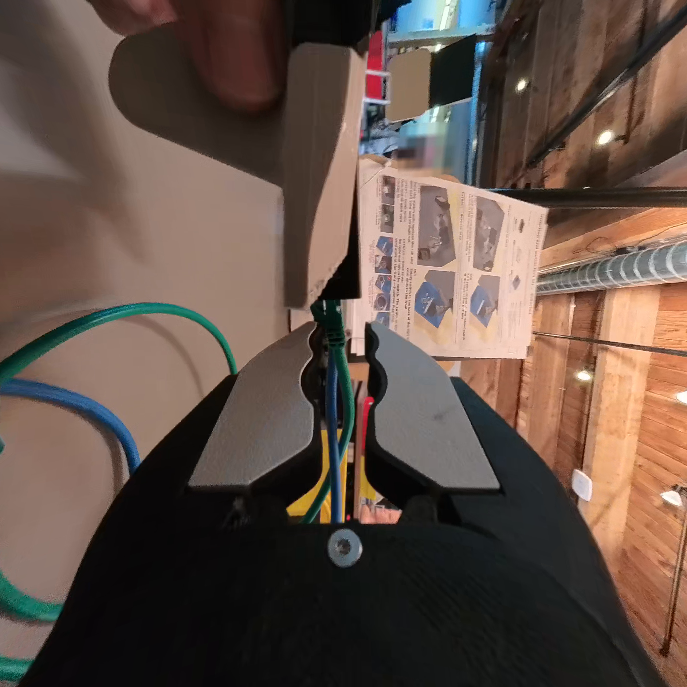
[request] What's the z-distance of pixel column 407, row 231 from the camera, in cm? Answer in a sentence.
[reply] Pixel column 407, row 231 is at a depth of 46.4cm.
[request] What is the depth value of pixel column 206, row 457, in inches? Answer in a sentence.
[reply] In camera coordinates, pixel column 206, row 457 has a depth of 2.7in.
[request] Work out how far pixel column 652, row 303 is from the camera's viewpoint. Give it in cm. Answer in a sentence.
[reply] The z-distance from the camera to pixel column 652, row 303 is 276.4cm.
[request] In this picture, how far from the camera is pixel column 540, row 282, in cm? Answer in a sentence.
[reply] Relative to the camera, pixel column 540, row 282 sits at a depth of 341.2cm.
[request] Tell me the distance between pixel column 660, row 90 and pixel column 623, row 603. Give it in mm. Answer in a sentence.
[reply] The Euclidean distance from pixel column 660, row 90 to pixel column 623, row 603 measures 4924mm.
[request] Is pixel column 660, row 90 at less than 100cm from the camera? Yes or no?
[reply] No.
